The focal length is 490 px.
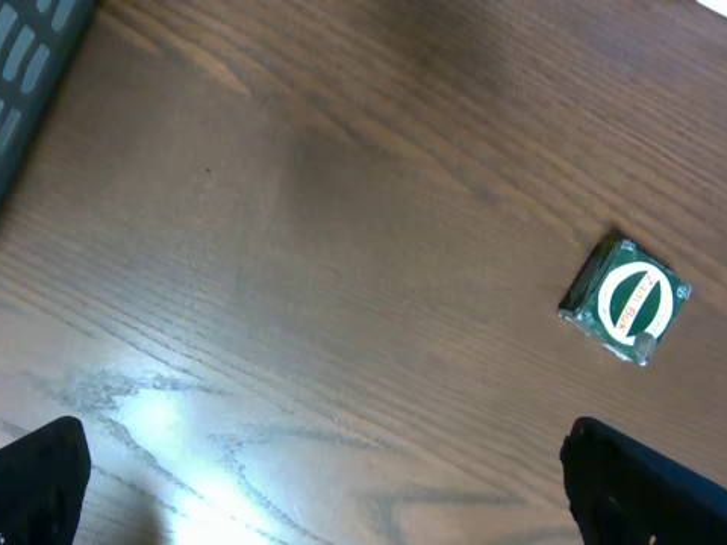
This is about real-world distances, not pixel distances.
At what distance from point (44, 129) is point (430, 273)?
263 millimetres

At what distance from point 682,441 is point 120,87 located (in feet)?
1.538

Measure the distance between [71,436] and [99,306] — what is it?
0.239 meters

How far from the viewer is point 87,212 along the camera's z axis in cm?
29.2

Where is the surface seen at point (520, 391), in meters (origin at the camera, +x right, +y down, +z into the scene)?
(0.110, 0.084, 0.358)

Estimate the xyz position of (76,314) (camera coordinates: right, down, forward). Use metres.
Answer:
(-0.180, 0.026, 0.293)

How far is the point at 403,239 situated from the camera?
1.102ft

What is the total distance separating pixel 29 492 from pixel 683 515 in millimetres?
96

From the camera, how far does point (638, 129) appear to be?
0.369 metres

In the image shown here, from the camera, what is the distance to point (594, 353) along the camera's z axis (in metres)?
0.369

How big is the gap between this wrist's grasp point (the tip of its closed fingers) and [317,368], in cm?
23.5

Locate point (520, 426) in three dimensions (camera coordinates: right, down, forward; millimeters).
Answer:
(111, 109, 359)

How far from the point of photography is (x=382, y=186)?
0.331 m

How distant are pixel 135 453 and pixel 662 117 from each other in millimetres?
434

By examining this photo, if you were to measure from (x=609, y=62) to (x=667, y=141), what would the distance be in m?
0.072

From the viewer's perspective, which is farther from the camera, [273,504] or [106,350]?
[273,504]

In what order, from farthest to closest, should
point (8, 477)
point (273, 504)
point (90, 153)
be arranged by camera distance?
point (273, 504)
point (90, 153)
point (8, 477)

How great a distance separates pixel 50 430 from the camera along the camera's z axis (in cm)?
8.0

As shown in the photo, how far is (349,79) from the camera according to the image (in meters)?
0.324

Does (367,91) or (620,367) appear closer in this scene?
(367,91)

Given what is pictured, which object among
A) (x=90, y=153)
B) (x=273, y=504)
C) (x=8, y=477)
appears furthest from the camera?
(x=273, y=504)

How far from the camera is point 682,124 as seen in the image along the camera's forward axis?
1.236ft

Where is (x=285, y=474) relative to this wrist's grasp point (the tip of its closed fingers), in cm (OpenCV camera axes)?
(-4.3, 10.1, 23.0)

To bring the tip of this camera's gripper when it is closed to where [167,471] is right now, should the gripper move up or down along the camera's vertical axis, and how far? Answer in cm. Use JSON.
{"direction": "down", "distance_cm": 9.5}

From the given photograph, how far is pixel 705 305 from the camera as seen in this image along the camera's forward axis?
387 mm

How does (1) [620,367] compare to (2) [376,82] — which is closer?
(2) [376,82]

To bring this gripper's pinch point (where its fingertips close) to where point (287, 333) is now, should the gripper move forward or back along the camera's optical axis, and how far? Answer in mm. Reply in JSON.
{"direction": "forward", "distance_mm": 227}
